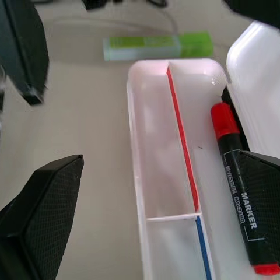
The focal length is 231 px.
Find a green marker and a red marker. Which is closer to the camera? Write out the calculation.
Green marker: at (158, 46), depth ≈ 23.2 cm
Red marker: at (240, 193), depth ≈ 15.7 cm
Comparison: 15.7 < 23.2
Closer: red marker
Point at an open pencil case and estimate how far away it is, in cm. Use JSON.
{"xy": [161, 175], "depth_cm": 18.0}
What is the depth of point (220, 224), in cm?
16.3
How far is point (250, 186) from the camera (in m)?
0.09
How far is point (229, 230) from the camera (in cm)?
16.1
